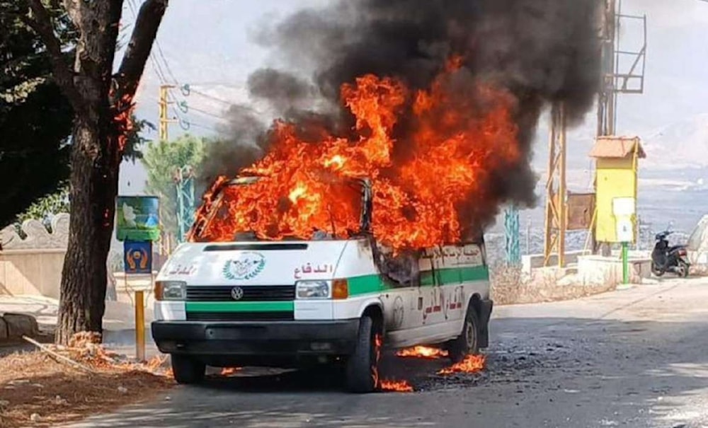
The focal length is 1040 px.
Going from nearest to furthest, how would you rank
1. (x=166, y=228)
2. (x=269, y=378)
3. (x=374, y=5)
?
(x=269, y=378), (x=374, y=5), (x=166, y=228)

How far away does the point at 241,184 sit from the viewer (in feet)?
35.4

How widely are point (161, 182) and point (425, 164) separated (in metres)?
42.6

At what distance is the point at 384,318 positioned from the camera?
985 cm

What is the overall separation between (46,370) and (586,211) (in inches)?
793

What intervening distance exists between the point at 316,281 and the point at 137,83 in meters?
4.04

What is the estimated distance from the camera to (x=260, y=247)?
9664mm

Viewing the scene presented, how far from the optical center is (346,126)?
11.6 m

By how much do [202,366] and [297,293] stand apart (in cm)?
171

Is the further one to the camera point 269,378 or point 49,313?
point 49,313

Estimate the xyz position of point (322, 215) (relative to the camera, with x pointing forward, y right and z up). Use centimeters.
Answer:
(1010, -31, -1)

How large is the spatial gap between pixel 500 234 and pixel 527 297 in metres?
14.4

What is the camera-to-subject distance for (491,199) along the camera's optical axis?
39.8 ft

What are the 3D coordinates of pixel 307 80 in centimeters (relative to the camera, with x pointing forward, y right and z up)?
(1271, -57, 164)

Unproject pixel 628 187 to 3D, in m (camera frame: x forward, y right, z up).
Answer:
(25.94, 6.86, 0.66)

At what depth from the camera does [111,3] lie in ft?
37.6

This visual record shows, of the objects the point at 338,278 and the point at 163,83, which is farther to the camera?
the point at 163,83

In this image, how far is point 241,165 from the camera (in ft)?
38.5

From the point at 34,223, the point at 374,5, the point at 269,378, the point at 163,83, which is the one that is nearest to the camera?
the point at 269,378

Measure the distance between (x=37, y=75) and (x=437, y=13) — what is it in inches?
218

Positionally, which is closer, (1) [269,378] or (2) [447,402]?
(2) [447,402]

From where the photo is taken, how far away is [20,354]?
1166cm

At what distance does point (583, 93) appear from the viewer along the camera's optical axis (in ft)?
44.2
